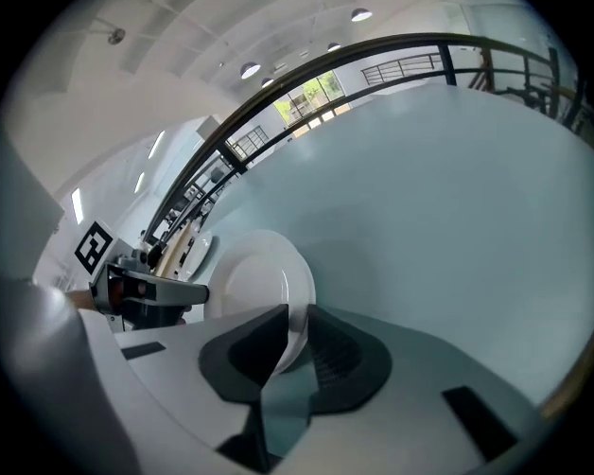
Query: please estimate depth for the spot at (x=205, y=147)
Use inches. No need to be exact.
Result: 24 in.
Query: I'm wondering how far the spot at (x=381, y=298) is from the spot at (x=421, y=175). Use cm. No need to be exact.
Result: 15 cm.
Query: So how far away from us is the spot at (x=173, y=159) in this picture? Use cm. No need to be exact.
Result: 384 cm.
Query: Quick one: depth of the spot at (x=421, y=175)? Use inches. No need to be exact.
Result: 5 in.
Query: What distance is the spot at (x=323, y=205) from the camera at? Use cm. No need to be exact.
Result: 19 cm.
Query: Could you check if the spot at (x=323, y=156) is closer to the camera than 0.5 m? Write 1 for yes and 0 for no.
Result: 1
